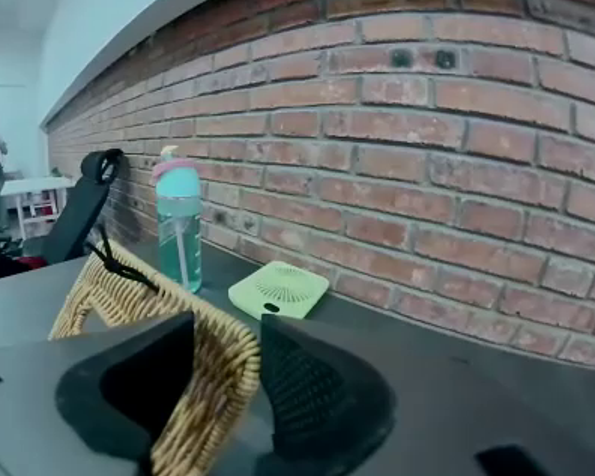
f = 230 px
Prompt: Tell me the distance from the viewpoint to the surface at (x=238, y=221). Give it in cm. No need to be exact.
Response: 56 centimeters

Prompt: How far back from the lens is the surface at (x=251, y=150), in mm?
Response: 484 millimeters

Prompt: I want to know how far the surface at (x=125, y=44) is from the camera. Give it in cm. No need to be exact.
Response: 47 centimeters

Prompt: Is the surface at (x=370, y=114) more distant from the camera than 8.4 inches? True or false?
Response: true

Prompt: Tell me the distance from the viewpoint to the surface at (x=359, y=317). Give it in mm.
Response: 428 millimeters

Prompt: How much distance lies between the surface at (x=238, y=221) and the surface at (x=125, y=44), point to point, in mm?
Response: 792 millimeters

